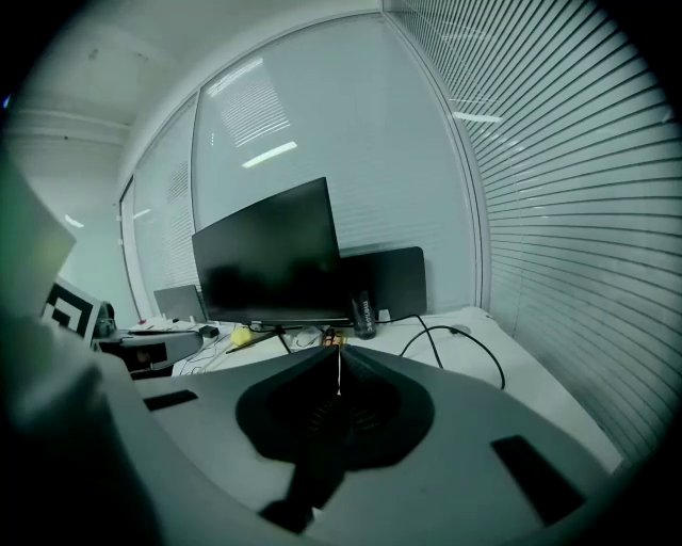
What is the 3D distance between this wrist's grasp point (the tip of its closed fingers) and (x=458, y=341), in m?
0.429

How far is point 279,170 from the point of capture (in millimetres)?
550

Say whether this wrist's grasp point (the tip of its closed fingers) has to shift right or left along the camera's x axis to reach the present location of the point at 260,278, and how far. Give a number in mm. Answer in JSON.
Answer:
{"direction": "left", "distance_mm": 225}

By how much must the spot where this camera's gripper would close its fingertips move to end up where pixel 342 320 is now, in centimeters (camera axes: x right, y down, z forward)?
(0.9, 7.2, 27.7)

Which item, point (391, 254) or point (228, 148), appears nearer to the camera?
point (391, 254)

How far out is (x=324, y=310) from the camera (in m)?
0.393

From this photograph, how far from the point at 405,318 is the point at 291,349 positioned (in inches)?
15.33

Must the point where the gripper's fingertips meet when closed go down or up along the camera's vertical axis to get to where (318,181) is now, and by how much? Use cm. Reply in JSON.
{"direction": "up", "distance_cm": 25.8}

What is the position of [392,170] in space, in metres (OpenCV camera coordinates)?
(0.173, -0.338, 0.481)

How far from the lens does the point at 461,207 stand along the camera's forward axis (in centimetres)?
45.8

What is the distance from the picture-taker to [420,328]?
18.06 inches

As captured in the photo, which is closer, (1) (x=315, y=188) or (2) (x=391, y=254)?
(1) (x=315, y=188)

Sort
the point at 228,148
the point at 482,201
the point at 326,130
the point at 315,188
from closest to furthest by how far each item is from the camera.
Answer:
1. the point at 315,188
2. the point at 482,201
3. the point at 326,130
4. the point at 228,148

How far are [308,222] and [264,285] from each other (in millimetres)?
220

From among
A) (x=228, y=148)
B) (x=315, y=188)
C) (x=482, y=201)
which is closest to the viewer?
(x=315, y=188)

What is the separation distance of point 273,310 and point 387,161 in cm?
60.5

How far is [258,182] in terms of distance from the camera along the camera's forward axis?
0.577 meters

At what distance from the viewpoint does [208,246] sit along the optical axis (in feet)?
1.584

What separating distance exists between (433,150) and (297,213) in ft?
1.671

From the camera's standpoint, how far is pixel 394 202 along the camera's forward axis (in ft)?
1.650

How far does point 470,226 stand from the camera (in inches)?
18.12

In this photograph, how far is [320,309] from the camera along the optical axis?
15.59 inches

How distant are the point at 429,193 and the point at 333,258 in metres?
0.407

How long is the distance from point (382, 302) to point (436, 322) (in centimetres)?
19.3

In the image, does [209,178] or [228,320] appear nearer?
[228,320]

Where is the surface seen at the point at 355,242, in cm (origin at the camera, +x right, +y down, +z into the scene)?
(4.8, -9.5, 55.7)

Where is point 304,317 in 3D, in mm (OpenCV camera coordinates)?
(-100, 127, 412)
